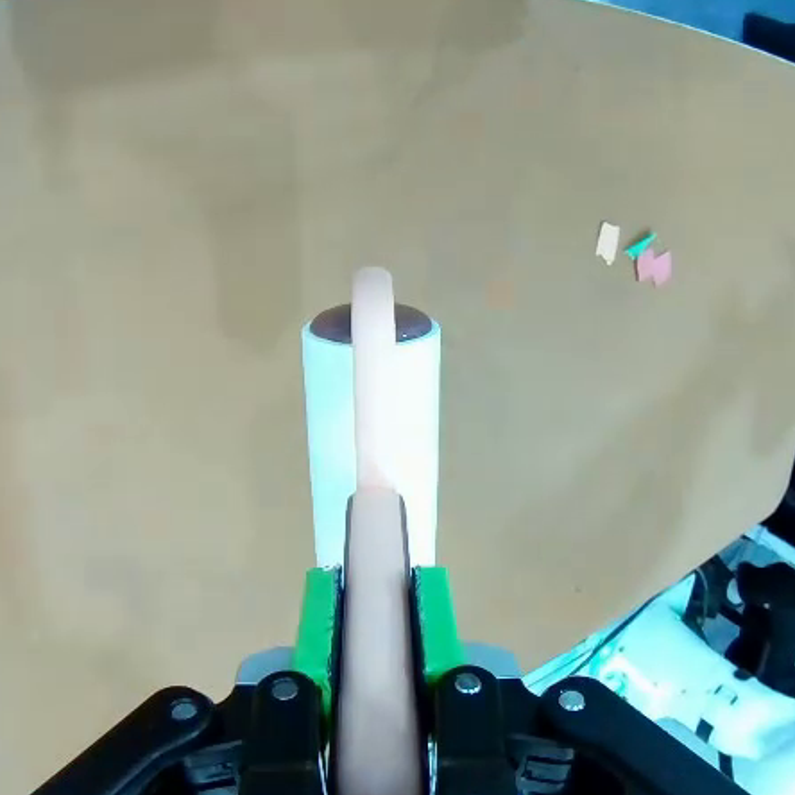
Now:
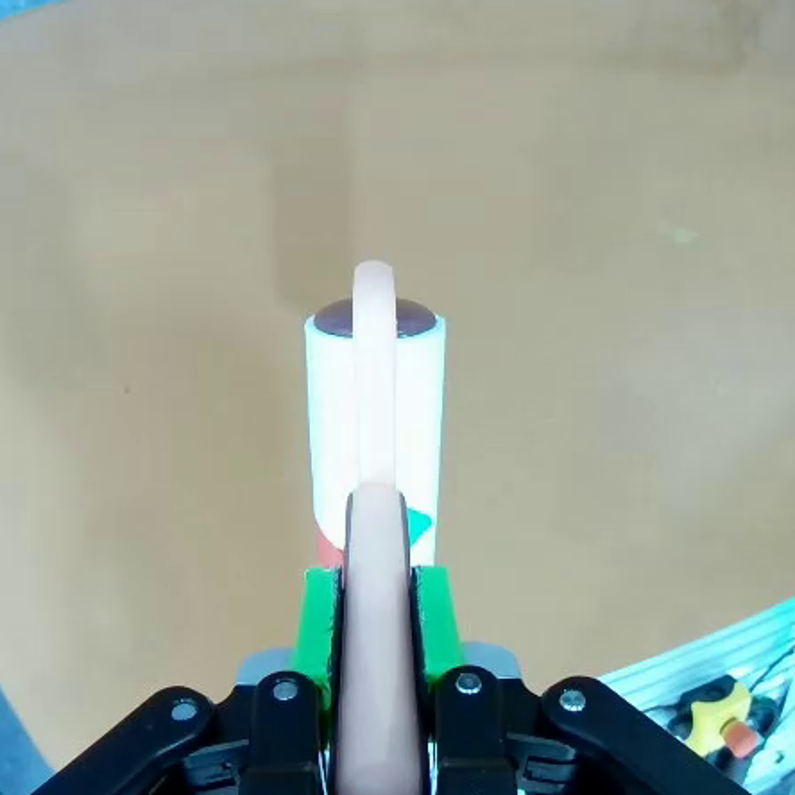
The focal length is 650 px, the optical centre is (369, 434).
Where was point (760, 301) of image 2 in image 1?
[544, 382]
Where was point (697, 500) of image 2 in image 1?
[472, 582]
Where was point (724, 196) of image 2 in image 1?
[513, 275]
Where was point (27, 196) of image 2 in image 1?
out of view
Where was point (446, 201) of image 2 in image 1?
[179, 314]
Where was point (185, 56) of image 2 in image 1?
out of view
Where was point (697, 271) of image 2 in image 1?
[475, 361]
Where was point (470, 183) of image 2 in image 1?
[208, 290]
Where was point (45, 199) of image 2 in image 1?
out of view
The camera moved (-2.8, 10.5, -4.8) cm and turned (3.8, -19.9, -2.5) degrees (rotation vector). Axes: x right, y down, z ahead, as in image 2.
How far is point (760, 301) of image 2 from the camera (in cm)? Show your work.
In image 1: (544, 382)
Lens distortion: too large to triangulate
Depth ≈ 44.2 cm
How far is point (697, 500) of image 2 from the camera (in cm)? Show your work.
In image 1: (472, 582)
Lens distortion: too large to triangulate
Depth ≈ 49.4 cm
